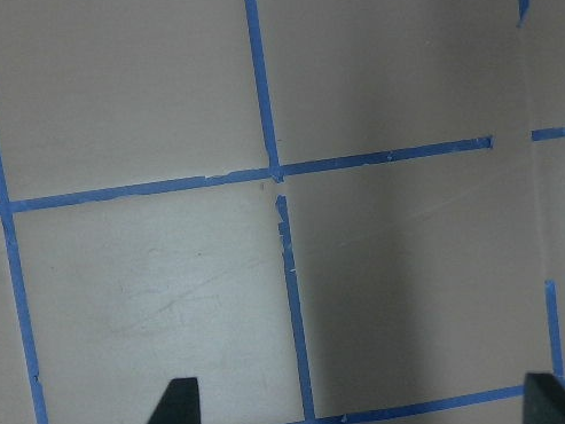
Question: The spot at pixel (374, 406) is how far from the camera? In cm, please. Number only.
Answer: 49.8

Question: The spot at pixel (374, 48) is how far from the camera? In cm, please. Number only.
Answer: 46.3

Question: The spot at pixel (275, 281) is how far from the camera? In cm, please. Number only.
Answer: 48.5

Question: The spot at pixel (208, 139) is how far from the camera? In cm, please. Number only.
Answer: 47.2

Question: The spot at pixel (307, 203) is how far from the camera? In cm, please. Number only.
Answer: 47.8

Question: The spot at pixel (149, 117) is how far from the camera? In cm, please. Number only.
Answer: 47.0

